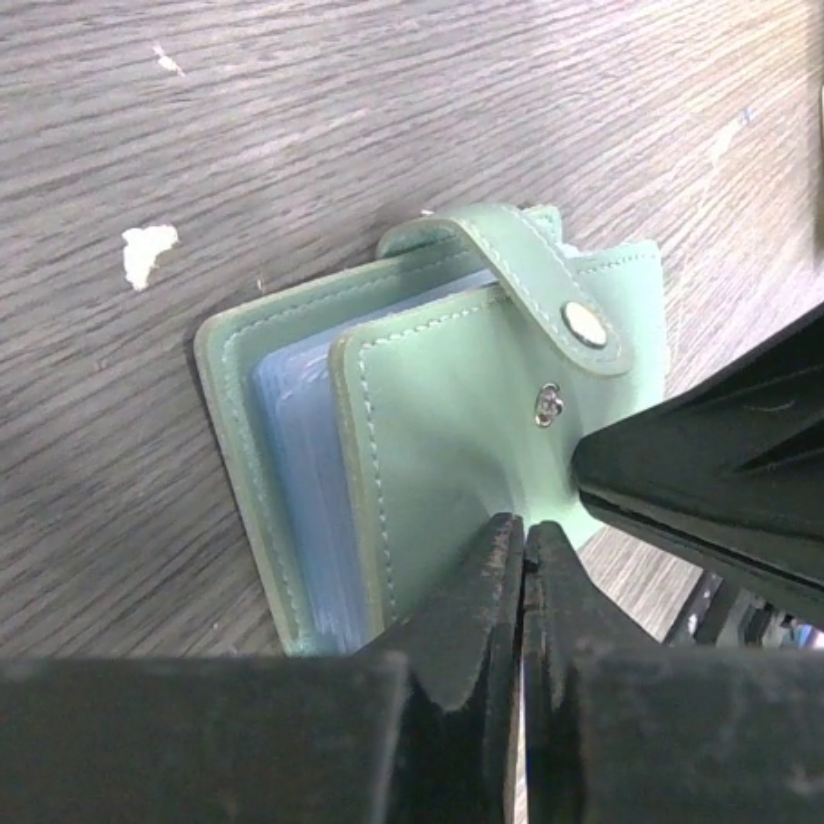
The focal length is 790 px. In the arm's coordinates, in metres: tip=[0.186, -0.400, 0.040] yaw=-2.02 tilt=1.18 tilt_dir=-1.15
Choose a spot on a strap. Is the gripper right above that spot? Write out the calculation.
Strap: at (527, 263)
Where the gripper would land: (517, 533)
Gap right in the image ≈ -0.005 m
Gap up in the image ≈ 0.049 m
Image right, in the arm's axes = (cos(yaw), sin(yaw)) = (cos(-2.02), sin(-2.02)) = (-0.434, -0.901)
Image up, in the arm's axes = (-sin(yaw), cos(yaw)) = (0.901, -0.434)
Move = gap right * image right + gap up * image up = -0.005 * (-0.434, -0.901) + 0.049 * (0.901, -0.434) = (0.046, -0.017) m
Goal = tip + move = (0.186, -0.400) + (0.046, -0.017) = (0.232, -0.417) m
Distance to move = sqrt(0.046^2 + (-0.017)^2) = 0.049 m
Lined up (within 0.02 m)? 0.049 >= 0.02, so no
